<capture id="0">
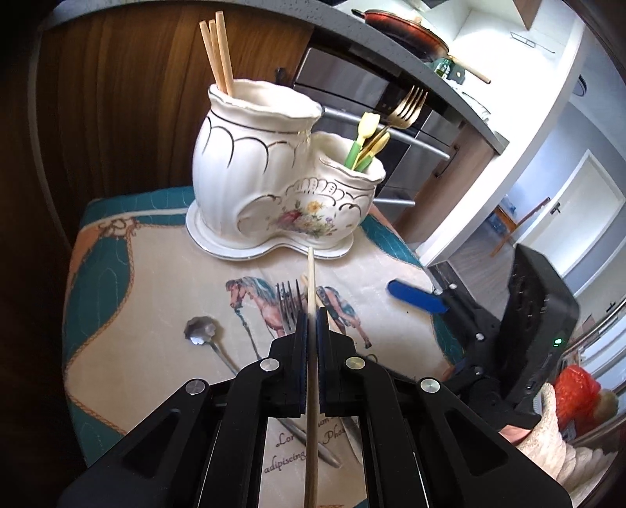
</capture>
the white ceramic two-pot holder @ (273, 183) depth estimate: 16cm
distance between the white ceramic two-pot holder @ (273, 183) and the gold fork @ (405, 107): 19cm
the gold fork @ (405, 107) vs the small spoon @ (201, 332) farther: the gold fork
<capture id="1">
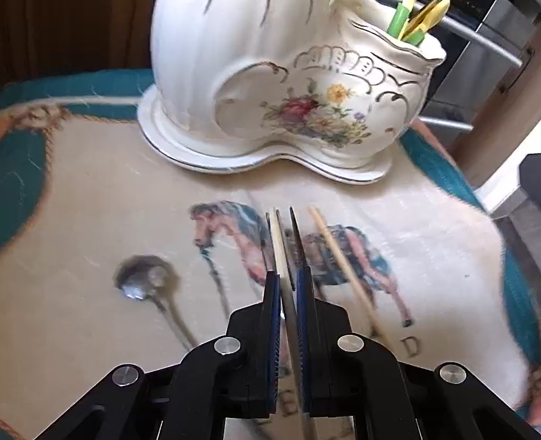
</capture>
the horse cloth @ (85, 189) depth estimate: 17cm
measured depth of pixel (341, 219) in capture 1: 22cm
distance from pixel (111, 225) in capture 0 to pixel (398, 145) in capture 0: 65cm
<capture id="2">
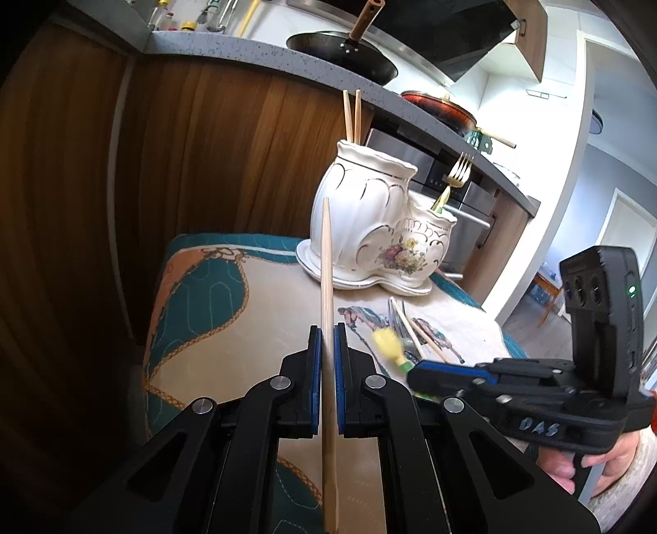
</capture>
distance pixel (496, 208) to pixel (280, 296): 90cm
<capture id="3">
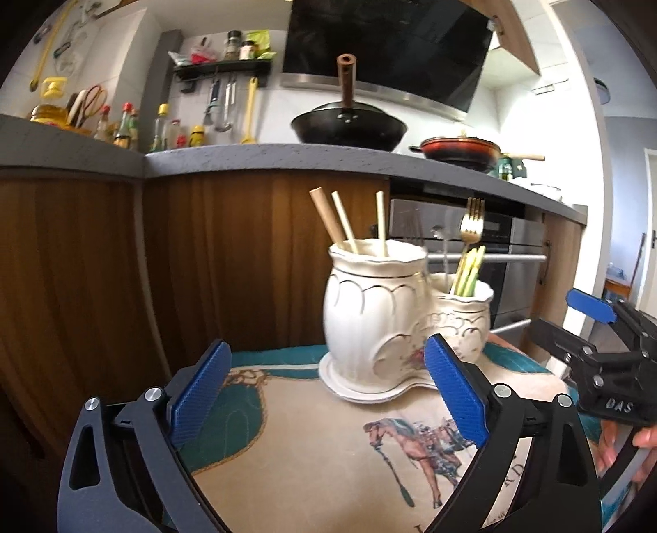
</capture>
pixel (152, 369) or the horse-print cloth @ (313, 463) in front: the horse-print cloth @ (313, 463)
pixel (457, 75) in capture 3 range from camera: 79cm
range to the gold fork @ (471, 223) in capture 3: 28cm
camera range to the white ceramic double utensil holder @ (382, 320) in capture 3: 19cm
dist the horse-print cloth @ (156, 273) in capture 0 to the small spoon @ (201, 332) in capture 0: 7cm
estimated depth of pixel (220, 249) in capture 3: 42cm
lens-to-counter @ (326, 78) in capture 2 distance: 34cm
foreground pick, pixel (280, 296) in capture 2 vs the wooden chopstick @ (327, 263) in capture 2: the wooden chopstick @ (327, 263) in capture 2
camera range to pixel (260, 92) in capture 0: 16cm
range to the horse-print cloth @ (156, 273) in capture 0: 19cm
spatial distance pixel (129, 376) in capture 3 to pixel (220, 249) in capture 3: 28cm
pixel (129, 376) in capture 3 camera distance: 29cm
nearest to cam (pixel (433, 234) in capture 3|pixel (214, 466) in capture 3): pixel (214, 466) in capture 3
